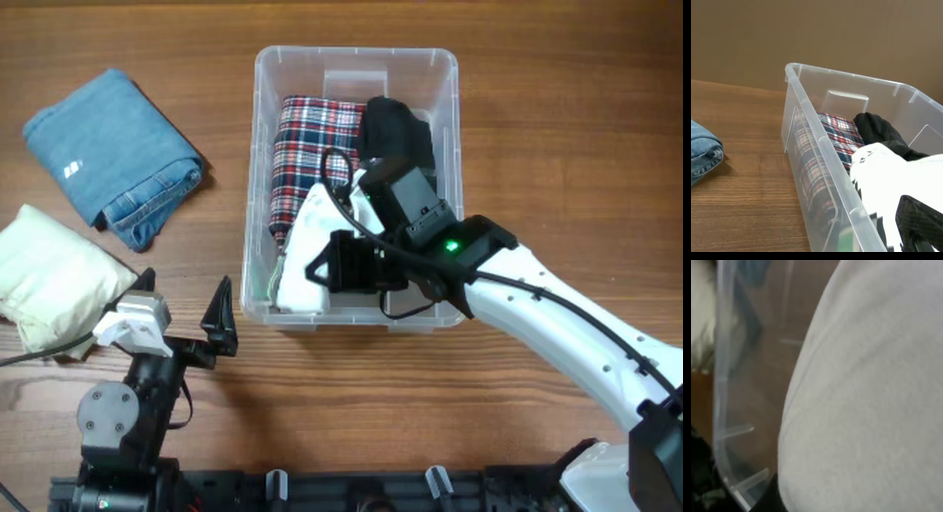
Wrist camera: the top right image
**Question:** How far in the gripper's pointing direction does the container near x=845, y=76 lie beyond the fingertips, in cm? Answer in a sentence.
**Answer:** Along where the gripper points, the separation between its tips and the container near x=845, y=76 is 35.6 centimetres.

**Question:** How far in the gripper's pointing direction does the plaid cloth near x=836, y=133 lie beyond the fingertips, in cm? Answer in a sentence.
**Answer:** Along where the gripper points, the separation between its tips and the plaid cloth near x=836, y=133 is 27.1 centimetres.

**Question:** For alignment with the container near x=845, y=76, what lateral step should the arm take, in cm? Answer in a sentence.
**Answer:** Compared with the fingertips, the container near x=845, y=76 sits off to the side by 10.5 centimetres to the right.

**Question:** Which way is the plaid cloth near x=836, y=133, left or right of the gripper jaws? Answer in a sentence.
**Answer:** In the photo, the plaid cloth near x=836, y=133 is found to the right of the gripper.

